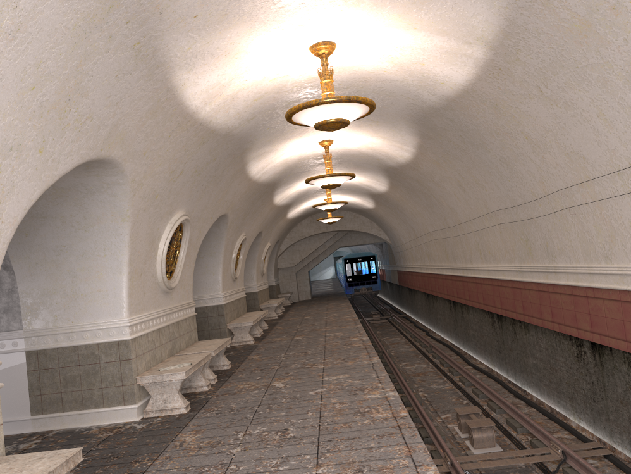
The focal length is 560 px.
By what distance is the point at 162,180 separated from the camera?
7017 mm

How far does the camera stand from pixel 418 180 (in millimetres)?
12600

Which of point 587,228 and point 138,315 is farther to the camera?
point 138,315

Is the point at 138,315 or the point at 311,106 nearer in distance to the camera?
the point at 311,106

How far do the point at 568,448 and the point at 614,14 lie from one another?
15.4ft

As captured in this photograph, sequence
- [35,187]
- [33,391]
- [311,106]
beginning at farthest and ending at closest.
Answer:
1. [33,391]
2. [311,106]
3. [35,187]

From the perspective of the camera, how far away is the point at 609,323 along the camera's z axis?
20.8 feet

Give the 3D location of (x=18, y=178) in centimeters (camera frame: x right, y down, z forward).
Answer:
(-219, -43, 413)

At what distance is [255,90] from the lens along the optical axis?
698cm

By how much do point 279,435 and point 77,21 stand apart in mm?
3973

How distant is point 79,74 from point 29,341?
13.2 ft

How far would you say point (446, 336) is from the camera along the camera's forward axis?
1653 cm

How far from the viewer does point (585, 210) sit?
6416mm

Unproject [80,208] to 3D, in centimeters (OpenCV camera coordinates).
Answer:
(-267, -32, 636)

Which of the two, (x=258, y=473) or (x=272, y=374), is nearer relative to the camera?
(x=258, y=473)

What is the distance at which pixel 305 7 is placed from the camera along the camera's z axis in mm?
5234

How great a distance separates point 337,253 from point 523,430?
5656 cm

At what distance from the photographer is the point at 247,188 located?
11.7 m

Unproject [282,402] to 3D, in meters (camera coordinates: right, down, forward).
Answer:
(-0.40, 2.01, 6.82)

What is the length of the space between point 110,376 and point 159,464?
2098 millimetres

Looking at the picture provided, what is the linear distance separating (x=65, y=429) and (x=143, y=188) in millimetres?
3027

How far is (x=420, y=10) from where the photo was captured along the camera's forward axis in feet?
17.4

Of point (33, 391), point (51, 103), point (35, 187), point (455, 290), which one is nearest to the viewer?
point (51, 103)
